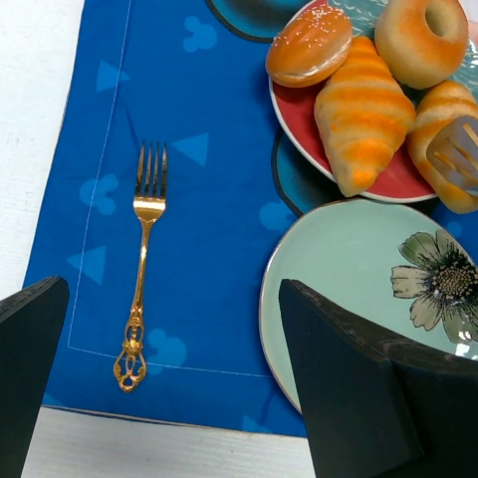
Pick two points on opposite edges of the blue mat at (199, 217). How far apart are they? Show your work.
Physical span ≈ 22.1 cm
Opposite edges: (37, 225), (293, 214)
Span in the image = √((293 - 37)² + (225 - 214)²) = 256 px
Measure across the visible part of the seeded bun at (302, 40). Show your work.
Physical span ≈ 5.5 cm
Opposite edges: (286, 24), (333, 72)
Span in the image = √((333 - 286)² + (72 - 24)²) = 67 px
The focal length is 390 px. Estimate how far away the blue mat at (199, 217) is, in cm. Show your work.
Depth = focal length · physical span / span in the image = 390 · 22.1 / 256 = 33.7 cm
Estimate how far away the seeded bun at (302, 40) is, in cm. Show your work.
Depth = focal length · physical span / span in the image = 390 · 5.5 / 67 = 32.0 cm
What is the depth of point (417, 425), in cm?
6.2
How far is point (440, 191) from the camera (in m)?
0.32
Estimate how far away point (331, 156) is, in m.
0.32
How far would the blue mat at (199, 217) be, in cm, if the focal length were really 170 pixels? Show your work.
Depth = focal length · physical span / span in the image = 170 · 22.1 / 256 = 14.7 cm
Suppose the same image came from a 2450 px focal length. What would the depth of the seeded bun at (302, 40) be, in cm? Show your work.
Depth = focal length · physical span / span in the image = 2450 · 5.5 / 67 = 201.1 cm
